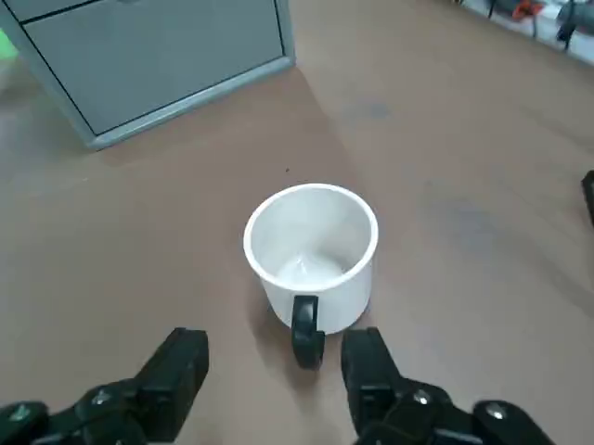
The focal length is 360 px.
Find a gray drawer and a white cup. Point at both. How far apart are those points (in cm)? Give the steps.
Gray drawer: at (158, 56), depth ≈ 48.2 cm
White cup: at (315, 250), depth ≈ 32.9 cm
Gap in the image plane ≈ 32.6 cm
Depth gap = 48.2 - 32.9 = 15.3 cm
Distance = √(gap in the image plane² + depth gap²) = √(32.6² + 15.3²) = 36.0 cm
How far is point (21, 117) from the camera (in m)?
0.603
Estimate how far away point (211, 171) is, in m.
0.444
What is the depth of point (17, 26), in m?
0.389
